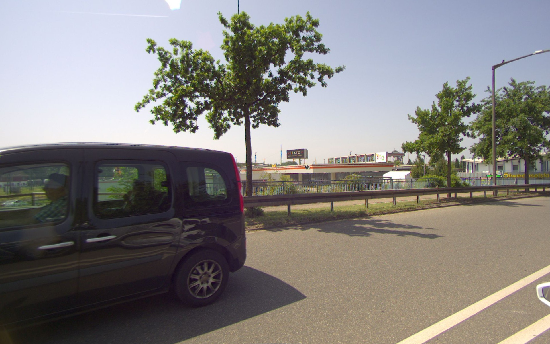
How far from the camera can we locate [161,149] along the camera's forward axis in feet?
11.8

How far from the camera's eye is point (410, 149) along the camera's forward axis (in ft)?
52.9

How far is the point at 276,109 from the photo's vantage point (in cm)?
985

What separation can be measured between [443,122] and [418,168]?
47525 mm

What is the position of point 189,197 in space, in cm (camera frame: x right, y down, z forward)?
(-106, 27, 339)

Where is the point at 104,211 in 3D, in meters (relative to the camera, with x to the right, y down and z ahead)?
(-1.63, 0.34, 2.66)

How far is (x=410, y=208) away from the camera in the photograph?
38.4 feet

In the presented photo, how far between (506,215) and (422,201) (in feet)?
10.00

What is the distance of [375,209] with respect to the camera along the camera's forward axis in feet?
34.7

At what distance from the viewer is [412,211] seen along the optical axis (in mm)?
10824

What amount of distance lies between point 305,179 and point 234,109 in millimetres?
5247

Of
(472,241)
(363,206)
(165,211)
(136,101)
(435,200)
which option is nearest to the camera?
(165,211)

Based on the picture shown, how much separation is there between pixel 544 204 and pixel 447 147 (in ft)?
17.8

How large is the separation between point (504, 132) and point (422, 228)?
884 inches

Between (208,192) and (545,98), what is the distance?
29.9 meters

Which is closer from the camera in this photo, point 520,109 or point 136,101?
point 136,101

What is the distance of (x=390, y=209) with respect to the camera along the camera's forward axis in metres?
11.1

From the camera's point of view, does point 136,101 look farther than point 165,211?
Yes

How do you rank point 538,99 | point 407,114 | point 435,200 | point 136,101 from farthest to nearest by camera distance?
point 538,99 → point 407,114 → point 435,200 → point 136,101

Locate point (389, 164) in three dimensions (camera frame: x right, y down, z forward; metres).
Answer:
(11.64, -1.00, 29.20)

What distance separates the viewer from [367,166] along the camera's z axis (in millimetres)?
28321

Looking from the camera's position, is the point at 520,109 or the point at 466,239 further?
the point at 520,109

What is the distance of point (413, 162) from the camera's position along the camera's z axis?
6292 centimetres
